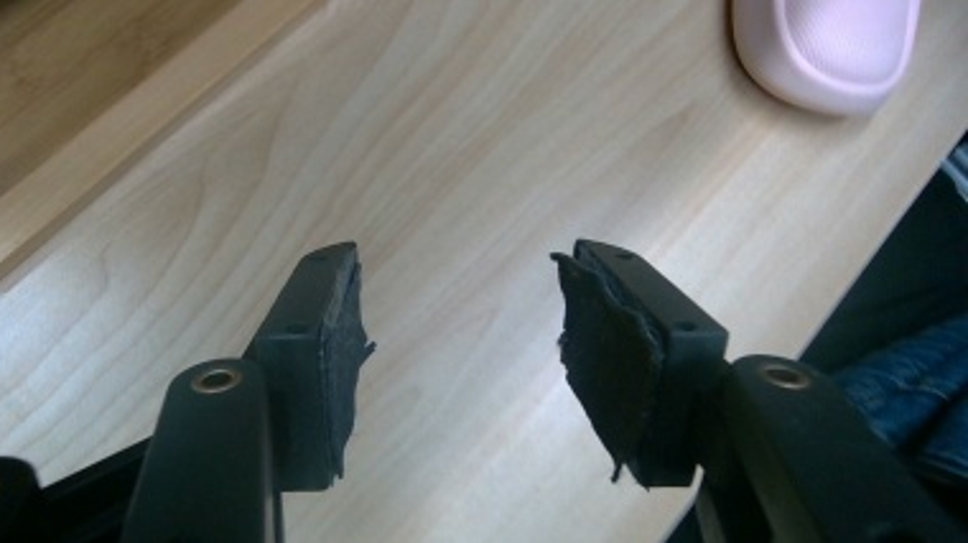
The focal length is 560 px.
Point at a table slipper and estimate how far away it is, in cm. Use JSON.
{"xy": [824, 44], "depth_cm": 25.8}
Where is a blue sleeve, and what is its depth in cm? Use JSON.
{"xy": [908, 378], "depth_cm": 30.5}
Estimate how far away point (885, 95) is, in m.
0.27
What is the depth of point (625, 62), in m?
0.27
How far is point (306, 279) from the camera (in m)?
0.10
